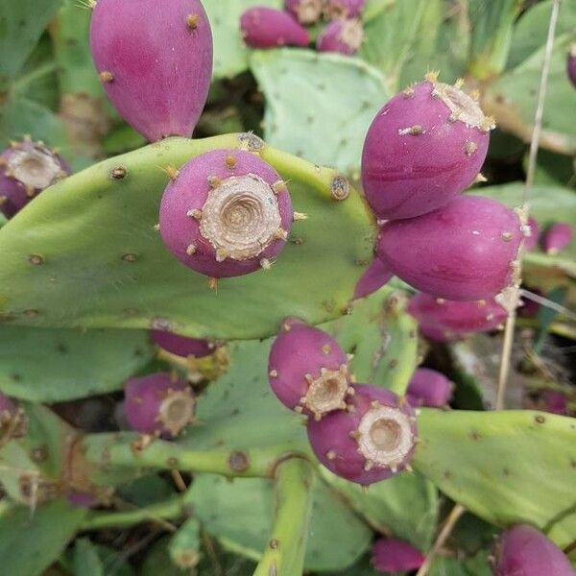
**Question:** How wide is the magenta prickly pear fruit at (x=455, y=250), for grasping purposes? Give it in centimetres. No need to be exact. Leave out the unit.
**Answer:** 4

**Question:** Does the green leaf at (x=324, y=100) have a width larger than 20 centimeters?
**Answer:** No.

**Question:** What's the distance between the green leaf at (x=324, y=100) and the magenta prickly pear fruit at (x=455, y=250)? Give it in centimetres. No need to be exact. Leave out the unit.
**Answer:** 32

**Question:** How long is the magenta prickly pear fruit at (x=455, y=250) in actual size? Give it in centimetres. No need to be exact. Leave out the unit.
**Answer:** 6

**Question:** What depth would a depth sensor at the camera report for the green leaf at (x=324, y=100)? Give it in centimetres. No need to be exact. Leave out the unit.
**Answer:** 76

